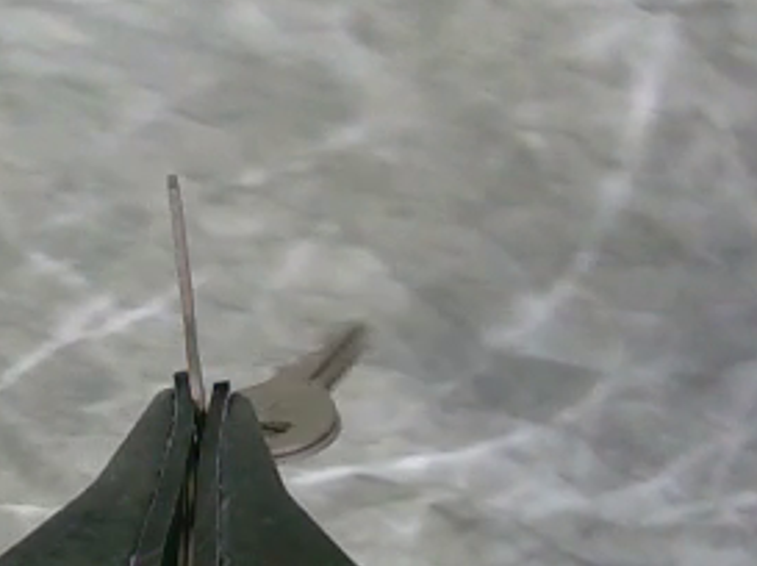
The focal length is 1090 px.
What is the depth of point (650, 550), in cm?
20.6
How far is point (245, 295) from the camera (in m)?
0.212
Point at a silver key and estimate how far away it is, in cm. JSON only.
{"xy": [295, 406], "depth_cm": 21.5}
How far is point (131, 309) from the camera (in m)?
0.222
